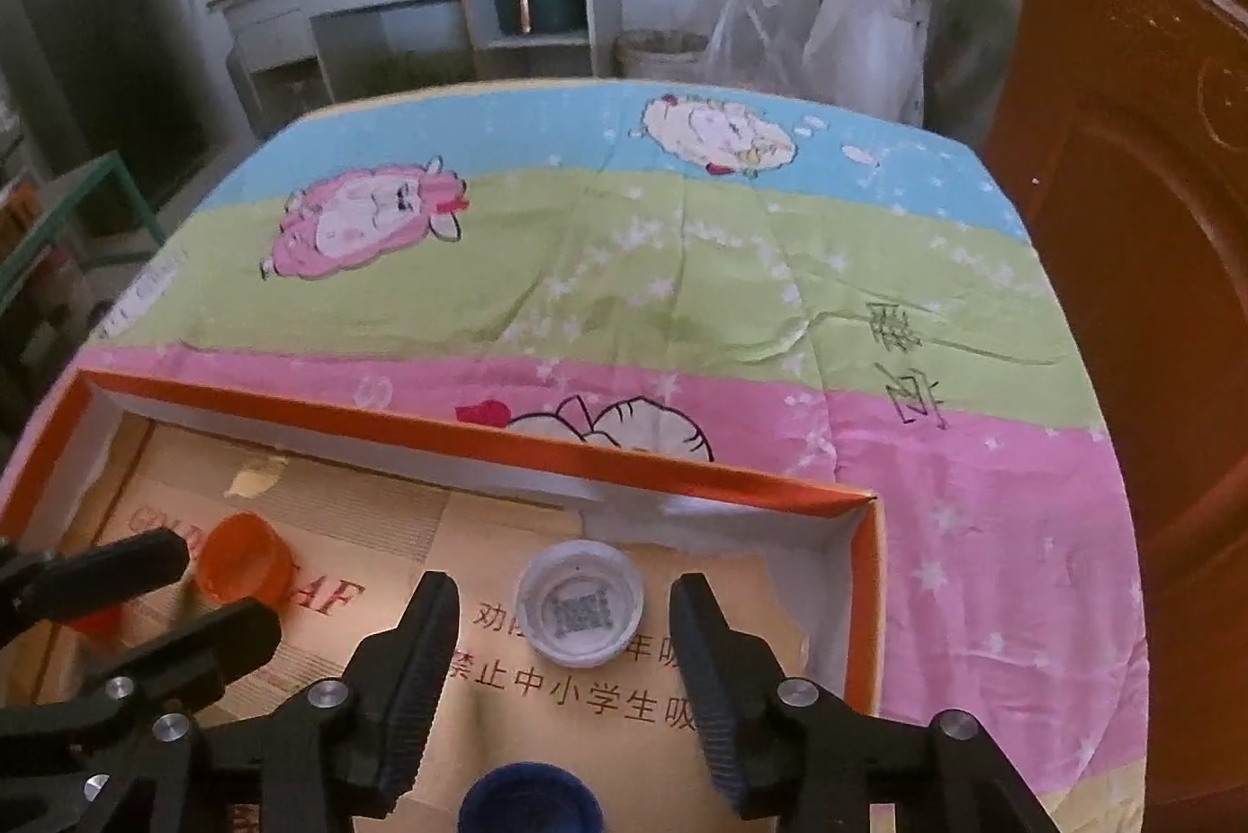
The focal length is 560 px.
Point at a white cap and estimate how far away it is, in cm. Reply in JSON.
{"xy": [580, 595], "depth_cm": 13.0}
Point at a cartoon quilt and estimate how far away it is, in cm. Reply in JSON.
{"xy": [805, 290], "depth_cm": 19.7}
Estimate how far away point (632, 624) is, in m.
0.122
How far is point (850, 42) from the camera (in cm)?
80.1
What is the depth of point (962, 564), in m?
0.133
